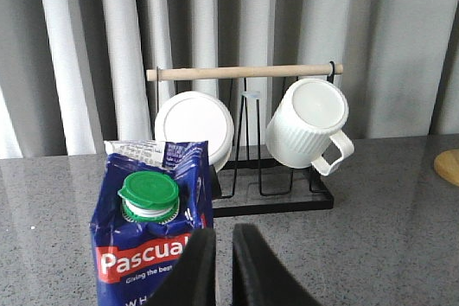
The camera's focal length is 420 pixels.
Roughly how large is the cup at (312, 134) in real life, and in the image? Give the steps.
Physical span ≈ 11.6 cm
Edge pixels: (295, 167), (337, 88)
Apparent span = √((337 - 295)² + (167 - 88)²) = 89 px
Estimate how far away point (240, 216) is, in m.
0.546
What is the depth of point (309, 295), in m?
0.078
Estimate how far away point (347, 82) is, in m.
0.754
